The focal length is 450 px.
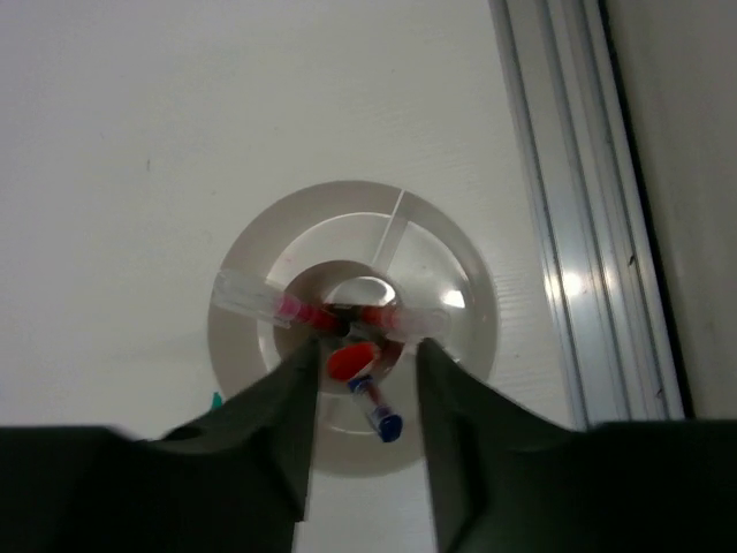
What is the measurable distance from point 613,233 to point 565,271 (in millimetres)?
52

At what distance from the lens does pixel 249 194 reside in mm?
331

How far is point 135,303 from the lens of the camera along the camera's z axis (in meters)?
0.334

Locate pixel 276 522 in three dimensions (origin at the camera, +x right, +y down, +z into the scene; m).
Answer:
(-0.018, 0.042, 0.079)

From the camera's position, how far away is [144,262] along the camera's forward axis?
1.100 feet

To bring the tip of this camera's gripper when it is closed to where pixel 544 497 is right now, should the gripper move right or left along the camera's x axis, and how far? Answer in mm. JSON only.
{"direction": "right", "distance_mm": 21}

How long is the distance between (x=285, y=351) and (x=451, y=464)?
0.429 ft

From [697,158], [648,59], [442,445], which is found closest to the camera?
[442,445]

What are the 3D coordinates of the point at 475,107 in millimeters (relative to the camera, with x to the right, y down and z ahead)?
(70, -124, 320)

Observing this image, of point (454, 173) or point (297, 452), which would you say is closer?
point (297, 452)

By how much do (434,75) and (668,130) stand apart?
0.169 m

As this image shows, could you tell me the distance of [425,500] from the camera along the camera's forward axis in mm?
306

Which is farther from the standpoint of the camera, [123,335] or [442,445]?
[123,335]

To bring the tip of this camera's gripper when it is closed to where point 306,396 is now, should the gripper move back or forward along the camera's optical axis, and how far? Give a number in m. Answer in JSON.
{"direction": "back", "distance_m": 0.036}

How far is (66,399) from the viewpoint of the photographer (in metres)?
0.334

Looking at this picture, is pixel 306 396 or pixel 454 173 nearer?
pixel 306 396

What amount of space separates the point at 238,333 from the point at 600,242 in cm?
25.5

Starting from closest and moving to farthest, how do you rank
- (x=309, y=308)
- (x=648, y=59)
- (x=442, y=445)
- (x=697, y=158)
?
(x=442, y=445), (x=309, y=308), (x=697, y=158), (x=648, y=59)

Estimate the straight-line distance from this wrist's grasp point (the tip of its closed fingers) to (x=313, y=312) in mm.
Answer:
64

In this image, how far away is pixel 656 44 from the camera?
0.311 m

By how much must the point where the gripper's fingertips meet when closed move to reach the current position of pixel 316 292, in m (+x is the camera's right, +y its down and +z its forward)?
(-0.025, -0.017, 0.061)

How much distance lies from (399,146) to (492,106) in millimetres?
71

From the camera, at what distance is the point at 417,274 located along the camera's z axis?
0.299 metres

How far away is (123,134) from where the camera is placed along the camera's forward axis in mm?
344

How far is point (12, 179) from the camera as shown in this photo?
350 mm

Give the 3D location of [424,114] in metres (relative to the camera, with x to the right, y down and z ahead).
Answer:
(0.034, -0.120, 0.323)

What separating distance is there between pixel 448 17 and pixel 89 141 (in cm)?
28.7
